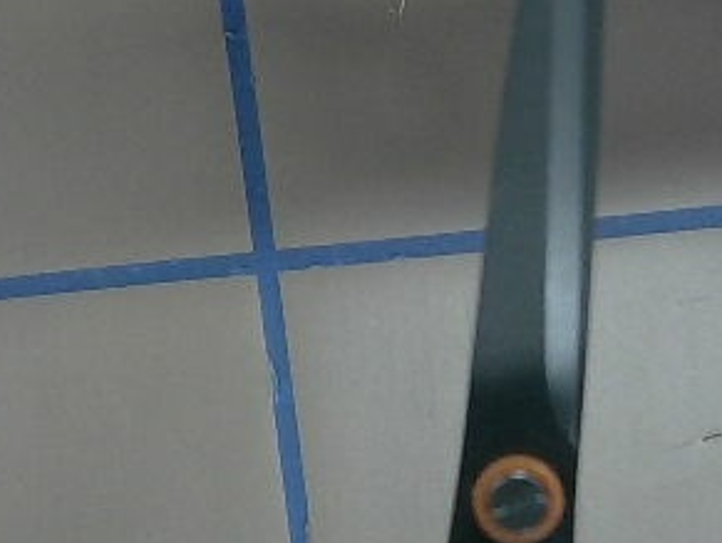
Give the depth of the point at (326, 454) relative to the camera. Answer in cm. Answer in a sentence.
The point at (326, 454) appears at a camera distance of 52.1 centimetres.
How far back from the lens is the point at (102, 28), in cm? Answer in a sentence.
The camera is separated from the point at (102, 28) by 49.9 centimetres.
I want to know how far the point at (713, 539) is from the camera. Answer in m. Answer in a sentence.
The camera sees the point at (713, 539) at a depth of 0.523 metres.
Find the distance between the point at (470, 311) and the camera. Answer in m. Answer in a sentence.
In this image, the depth of the point at (470, 311) is roughly 0.512 metres.
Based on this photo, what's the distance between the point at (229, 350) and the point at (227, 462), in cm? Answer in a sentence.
The direct distance between the point at (229, 350) and the point at (227, 462) works out to 5.1 centimetres.
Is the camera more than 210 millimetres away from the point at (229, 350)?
Yes
